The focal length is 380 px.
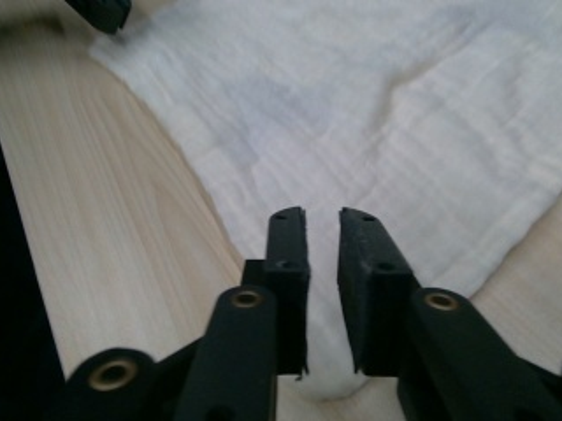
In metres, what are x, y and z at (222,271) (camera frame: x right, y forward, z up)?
(-0.025, 0.164, -0.026)

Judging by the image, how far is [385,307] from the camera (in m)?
0.07

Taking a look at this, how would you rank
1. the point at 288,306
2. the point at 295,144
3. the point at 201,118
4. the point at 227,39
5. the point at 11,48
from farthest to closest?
the point at 11,48 > the point at 227,39 > the point at 201,118 > the point at 295,144 > the point at 288,306

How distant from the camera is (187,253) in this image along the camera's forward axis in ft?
0.56

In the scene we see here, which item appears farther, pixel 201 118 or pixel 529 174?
pixel 201 118

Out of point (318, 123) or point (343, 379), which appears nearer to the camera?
point (343, 379)

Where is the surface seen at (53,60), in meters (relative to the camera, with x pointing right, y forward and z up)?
(-0.172, 0.287, 0.113)

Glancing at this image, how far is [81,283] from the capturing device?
17.1 cm

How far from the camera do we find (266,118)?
0.21 meters

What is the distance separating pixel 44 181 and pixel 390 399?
0.672ft

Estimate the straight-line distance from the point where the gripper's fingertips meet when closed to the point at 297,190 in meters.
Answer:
0.07

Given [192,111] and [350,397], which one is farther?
[192,111]

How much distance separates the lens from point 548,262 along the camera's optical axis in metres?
0.14

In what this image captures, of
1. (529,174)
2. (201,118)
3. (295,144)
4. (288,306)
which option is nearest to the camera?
(288,306)

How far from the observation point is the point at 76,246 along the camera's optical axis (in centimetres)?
18.3

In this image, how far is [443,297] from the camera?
6.9 cm

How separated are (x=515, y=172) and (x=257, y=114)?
133 mm

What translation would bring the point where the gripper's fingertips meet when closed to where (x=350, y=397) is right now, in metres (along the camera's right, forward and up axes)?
(0.014, 0.017, -0.057)

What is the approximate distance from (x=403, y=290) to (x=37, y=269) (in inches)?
6.91

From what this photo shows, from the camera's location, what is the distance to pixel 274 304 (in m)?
0.07

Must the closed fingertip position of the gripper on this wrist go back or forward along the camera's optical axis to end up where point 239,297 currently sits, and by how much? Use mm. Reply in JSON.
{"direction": "back", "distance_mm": 40}

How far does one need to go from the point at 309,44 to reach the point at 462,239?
160 millimetres

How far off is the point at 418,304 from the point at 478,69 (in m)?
0.19

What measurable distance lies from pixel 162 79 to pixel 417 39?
163 millimetres

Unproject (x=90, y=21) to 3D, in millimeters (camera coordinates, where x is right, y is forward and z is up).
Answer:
(-129, 258, 128)

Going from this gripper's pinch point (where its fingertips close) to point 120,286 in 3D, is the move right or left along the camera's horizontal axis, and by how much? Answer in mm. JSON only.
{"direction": "left", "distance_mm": 80}

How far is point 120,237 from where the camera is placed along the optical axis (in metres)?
0.18
